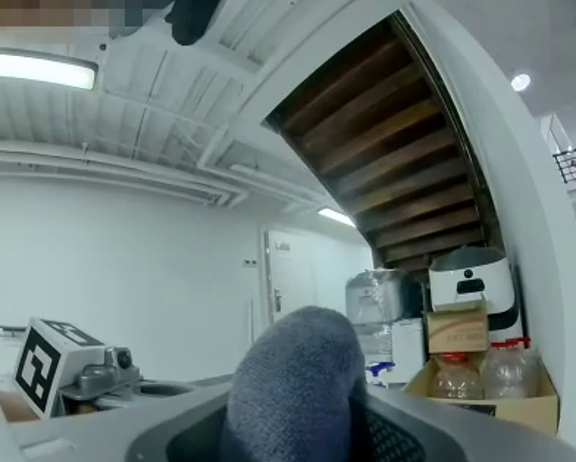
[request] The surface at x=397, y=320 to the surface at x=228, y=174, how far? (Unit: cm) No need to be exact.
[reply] 215 cm
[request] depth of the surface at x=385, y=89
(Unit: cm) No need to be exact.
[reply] 146 cm
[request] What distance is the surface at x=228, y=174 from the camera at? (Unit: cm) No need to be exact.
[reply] 239 cm
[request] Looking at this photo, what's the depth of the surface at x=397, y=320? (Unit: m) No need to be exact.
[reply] 1.45 m
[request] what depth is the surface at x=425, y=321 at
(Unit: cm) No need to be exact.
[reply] 105 cm
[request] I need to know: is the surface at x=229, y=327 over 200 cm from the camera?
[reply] yes
